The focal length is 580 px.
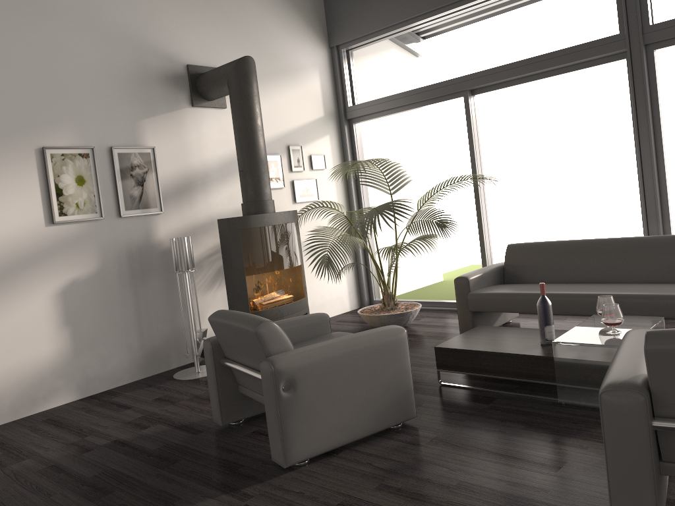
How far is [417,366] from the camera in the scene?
4242 millimetres

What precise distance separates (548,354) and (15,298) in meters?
3.60

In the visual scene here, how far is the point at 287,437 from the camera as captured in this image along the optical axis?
9.00 ft

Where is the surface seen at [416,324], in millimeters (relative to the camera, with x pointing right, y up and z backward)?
(769, -911, -5653)

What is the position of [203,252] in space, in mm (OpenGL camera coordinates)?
(-1230, -198, -5357)

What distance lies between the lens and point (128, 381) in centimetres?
475

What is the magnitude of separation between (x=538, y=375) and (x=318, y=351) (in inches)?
52.5

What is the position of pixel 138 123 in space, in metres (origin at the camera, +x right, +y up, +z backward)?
(-1.69, 0.91, -4.96)

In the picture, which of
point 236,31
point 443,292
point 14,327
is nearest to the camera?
point 14,327

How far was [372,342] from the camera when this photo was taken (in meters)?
3.02

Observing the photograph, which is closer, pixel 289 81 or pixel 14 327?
pixel 14 327

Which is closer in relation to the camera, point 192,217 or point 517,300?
point 517,300

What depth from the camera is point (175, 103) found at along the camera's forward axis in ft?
17.2

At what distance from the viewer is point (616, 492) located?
75.0 inches

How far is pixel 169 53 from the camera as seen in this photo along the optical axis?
5.22 meters

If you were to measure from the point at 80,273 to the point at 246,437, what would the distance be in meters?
2.10

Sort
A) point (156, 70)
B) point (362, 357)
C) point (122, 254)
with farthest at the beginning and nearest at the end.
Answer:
point (156, 70) > point (122, 254) > point (362, 357)

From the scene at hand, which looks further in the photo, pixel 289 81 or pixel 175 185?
pixel 289 81

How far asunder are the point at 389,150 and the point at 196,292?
3387 millimetres

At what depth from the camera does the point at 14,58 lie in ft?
14.0

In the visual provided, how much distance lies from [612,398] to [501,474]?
0.82 meters

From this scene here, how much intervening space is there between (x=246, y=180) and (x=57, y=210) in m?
1.51

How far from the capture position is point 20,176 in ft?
13.9
